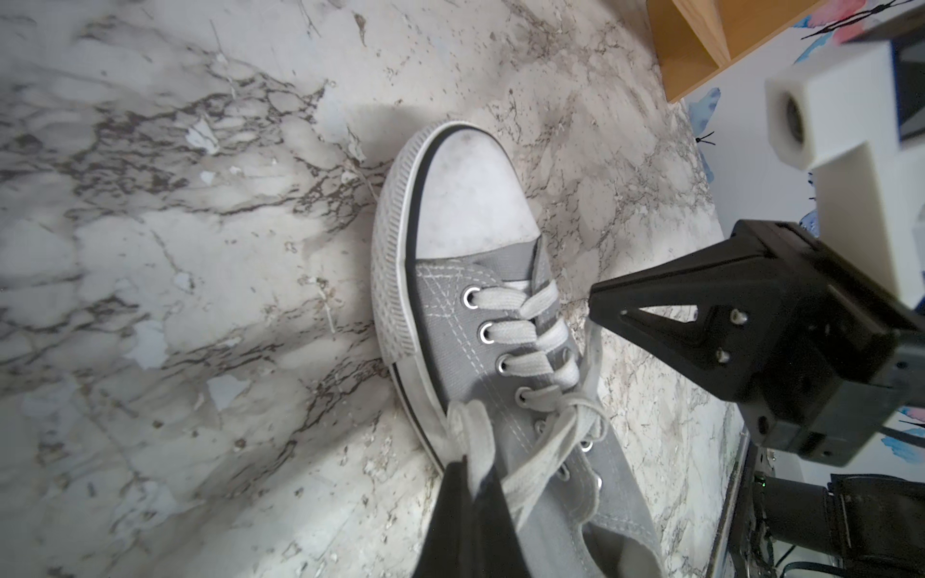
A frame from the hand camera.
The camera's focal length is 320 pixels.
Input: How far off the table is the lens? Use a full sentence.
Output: The lens's height over the table is 0.132 m.
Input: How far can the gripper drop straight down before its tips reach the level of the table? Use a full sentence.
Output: The fingertips are 0.051 m off the table.
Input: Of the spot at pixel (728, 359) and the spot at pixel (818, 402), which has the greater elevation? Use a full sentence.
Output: Of the spot at pixel (728, 359) and the spot at pixel (818, 402), the spot at pixel (818, 402) is higher.
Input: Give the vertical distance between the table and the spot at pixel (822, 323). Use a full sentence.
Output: The spot at pixel (822, 323) is 0.121 m above the table.
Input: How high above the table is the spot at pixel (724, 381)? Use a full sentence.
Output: The spot at pixel (724, 381) is 0.088 m above the table.
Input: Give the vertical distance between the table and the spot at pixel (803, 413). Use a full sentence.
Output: Relative to the table, the height of the spot at pixel (803, 413) is 0.111 m.
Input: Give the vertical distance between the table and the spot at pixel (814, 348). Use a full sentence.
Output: The spot at pixel (814, 348) is 0.118 m above the table.
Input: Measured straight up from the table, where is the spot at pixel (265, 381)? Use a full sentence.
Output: The spot at pixel (265, 381) is 0.000 m above the table.
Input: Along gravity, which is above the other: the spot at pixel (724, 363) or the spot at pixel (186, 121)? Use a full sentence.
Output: The one that's higher is the spot at pixel (724, 363).
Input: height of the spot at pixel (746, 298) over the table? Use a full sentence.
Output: Measured up from the table, the spot at pixel (746, 298) is at 0.103 m.
